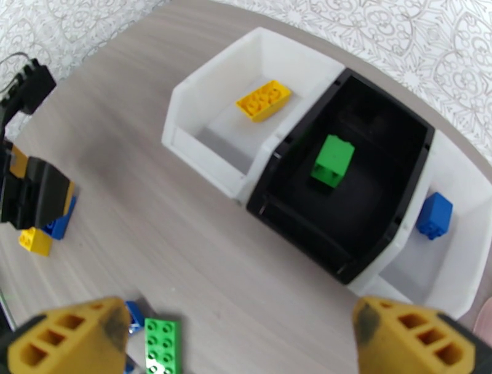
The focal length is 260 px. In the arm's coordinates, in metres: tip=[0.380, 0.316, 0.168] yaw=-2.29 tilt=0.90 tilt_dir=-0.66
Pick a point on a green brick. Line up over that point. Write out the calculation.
Green brick: at (333, 160)
Going straight down, the gripper lands at: (258, 304)
Offset right in the picture ≈ 0.078 m
Offset up in the picture ≈ 0.134 m
Picture right, in the arm's axes = (cos(yaw), sin(yaw)) = (cos(-2.29), sin(-2.29)) = (-0.659, -0.752)
Picture up, in the arm's axes = (-sin(yaw), cos(yaw)) = (0.752, -0.659)
Move = offset right * picture right + offset up * picture up = 0.078 * (-0.659, -0.752) + 0.134 * (0.752, -0.659) = (0.049, -0.147) m
Goal = tip + move = (0.380, 0.316) + (0.049, -0.147) = (0.429, 0.169) m
Length of the move = sqrt(0.049^2 + (-0.147)^2) = 0.155 m
Lined up before moving (within 0.02 m)? 0.155 >= 0.02, so no
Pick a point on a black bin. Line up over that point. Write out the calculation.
Black bin: at (289, 215)
Going straight down, the gripper lands at: (258, 304)
Offset right in the picture ≈ 0.028 m
Offset up in the picture ≈ 0.077 m
Picture right, in the arm's axes = (cos(yaw), sin(yaw)) = (cos(-2.29), sin(-2.29)) = (-0.659, -0.752)
Picture up, in the arm's axes = (-sin(yaw), cos(yaw)) = (0.752, -0.659)
Move = offset right * picture right + offset up * picture up = 0.028 * (-0.659, -0.752) + 0.077 * (0.752, -0.659) = (0.039, -0.072) m
Goal = tip + move = (0.380, 0.316) + (0.039, -0.072) = (0.419, 0.244) m
Length of the move = sqrt(0.039^2 + (-0.072)^2) = 0.082 m
Lined up before moving (within 0.02 m)? 0.082 >= 0.02, so no
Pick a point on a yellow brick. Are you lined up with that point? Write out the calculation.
Yellow brick: at (264, 99)
Going straight down, the gripper lands at: (258, 304)
Offset right in the picture ≈ 0.014 m
Offset up in the picture ≈ 0.229 m
Picture right, in the arm's axes = (cos(yaw), sin(yaw)) = (cos(-2.29), sin(-2.29)) = (-0.659, -0.752)
Picture up, in the arm's axes = (-sin(yaw), cos(yaw)) = (0.752, -0.659)
Move = offset right * picture right + offset up * picture up = 0.014 * (-0.659, -0.752) + 0.229 * (0.752, -0.659) = (0.163, -0.161) m
Goal = tip + move = (0.380, 0.316) + (0.163, -0.161) = (0.543, 0.155) m
Length of the move = sqrt(0.163^2 + (-0.161)^2) = 0.229 m
Lined up (within 0.02 m)? 0.229 >= 0.02, so no
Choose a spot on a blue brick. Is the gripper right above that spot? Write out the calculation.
Blue brick: at (434, 215)
Going straight down, the gripper lands at: (258, 304)
Offset right in the picture ≈ 0.194 m
Offset up in the picture ≈ 0.069 m
Picture right, in the arm's axes = (cos(yaw), sin(yaw)) = (cos(-2.29), sin(-2.29)) = (-0.659, -0.752)
Picture up, in the arm's axes = (-sin(yaw), cos(yaw)) = (0.752, -0.659)
Move = offset right * picture right + offset up * picture up = 0.194 * (-0.659, -0.752) + 0.069 * (0.752, -0.659) = (-0.076, -0.191) m
Goal = tip + move = (0.380, 0.316) + (-0.076, -0.191) = (0.304, 0.125) m
Length of the move = sqrt((-0.076)^2 + (-0.191)^2) = 0.206 m
Lined up (within 0.02 m)? 0.206 >= 0.02, so no
